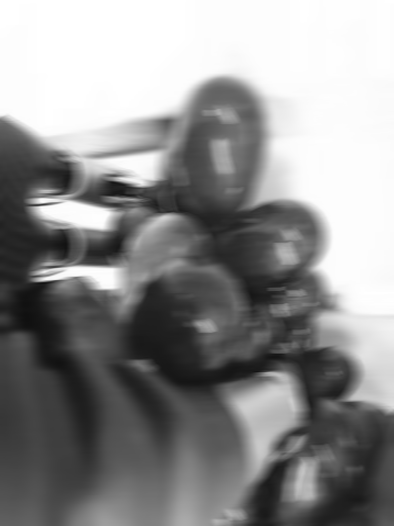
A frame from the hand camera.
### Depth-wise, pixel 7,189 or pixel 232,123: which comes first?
Pixel 7,189.

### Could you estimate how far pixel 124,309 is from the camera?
Approximately 92 mm.

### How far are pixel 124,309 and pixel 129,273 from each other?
Around 11 mm.

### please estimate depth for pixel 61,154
It's about 111 mm away.

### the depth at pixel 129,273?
Approximately 98 mm.

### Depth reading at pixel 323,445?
82 mm or so.

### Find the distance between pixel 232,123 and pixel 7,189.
Just about 61 mm.

